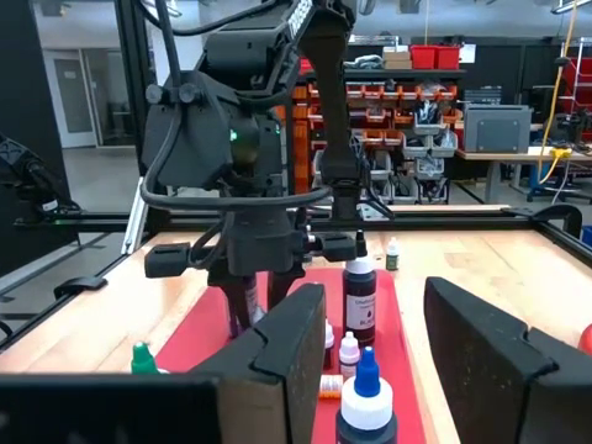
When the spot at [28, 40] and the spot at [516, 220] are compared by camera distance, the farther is the spot at [28, 40].
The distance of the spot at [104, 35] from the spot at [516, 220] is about 181 in.
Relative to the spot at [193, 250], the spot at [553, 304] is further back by 4 in.
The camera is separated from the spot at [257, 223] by 12 in.
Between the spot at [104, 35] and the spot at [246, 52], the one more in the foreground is the spot at [246, 52].
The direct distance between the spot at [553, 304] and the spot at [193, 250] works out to 17 in.
